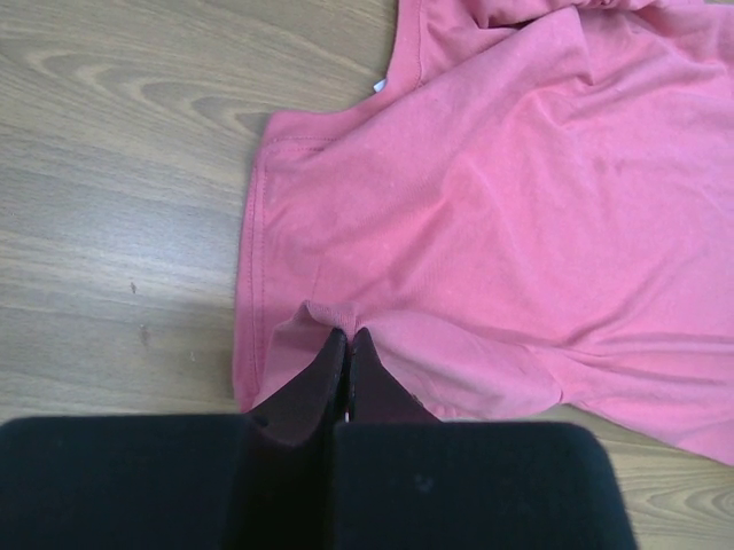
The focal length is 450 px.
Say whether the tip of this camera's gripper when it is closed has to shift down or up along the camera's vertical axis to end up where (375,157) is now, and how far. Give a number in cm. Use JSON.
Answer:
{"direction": "up", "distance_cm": 9.2}

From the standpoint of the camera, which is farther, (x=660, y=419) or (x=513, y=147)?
(x=660, y=419)

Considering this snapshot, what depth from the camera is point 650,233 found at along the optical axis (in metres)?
0.375

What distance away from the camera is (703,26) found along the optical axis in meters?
0.401

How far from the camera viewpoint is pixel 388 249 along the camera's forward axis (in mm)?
283

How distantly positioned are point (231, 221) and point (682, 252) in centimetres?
37.7

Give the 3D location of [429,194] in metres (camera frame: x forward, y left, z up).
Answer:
(0.287, -0.038, 0.055)

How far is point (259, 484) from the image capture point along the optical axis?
41 mm

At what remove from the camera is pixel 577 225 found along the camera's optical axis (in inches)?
13.45

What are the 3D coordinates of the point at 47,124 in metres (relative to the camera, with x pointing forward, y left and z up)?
(0.223, 0.162, 0.079)

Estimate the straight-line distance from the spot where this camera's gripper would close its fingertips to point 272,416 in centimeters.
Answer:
7.3

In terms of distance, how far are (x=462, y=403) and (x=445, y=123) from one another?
18.2 cm

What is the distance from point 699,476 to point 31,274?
51.6 centimetres

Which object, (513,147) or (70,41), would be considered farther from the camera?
(513,147)

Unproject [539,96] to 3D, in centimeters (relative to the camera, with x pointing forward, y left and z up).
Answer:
(32.7, -12.4, 13.5)

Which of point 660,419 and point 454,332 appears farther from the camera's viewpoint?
point 660,419

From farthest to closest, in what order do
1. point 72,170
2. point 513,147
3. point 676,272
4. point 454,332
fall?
1. point 676,272
2. point 513,147
3. point 454,332
4. point 72,170

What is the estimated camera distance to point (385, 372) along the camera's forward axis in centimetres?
10.2

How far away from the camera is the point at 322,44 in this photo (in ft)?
0.909

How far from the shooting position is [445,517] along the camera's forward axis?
2.9 centimetres

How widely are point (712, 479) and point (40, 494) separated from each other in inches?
20.33

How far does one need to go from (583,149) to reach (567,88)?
0.048 m

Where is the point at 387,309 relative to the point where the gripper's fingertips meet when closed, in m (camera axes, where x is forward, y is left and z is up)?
(0.133, -0.017, 0.000)

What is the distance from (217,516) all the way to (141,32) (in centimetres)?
28.1

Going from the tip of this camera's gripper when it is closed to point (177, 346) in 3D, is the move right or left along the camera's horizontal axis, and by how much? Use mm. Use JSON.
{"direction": "left", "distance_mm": 98}

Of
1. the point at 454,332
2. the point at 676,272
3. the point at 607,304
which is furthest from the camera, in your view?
the point at 676,272

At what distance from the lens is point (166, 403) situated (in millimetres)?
239
